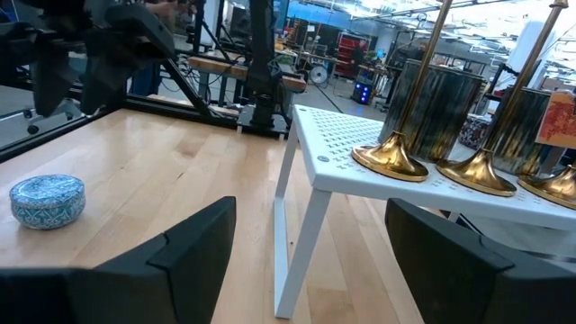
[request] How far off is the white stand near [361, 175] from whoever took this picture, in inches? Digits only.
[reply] 8.5
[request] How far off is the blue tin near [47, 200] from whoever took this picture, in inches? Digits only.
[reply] 11.4
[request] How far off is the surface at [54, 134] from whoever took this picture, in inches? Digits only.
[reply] 20.0
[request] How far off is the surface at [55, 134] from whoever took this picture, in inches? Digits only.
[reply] 20.0
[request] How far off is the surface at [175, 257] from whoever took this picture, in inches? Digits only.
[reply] 2.5
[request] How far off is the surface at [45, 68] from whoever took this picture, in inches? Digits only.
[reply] 11.4
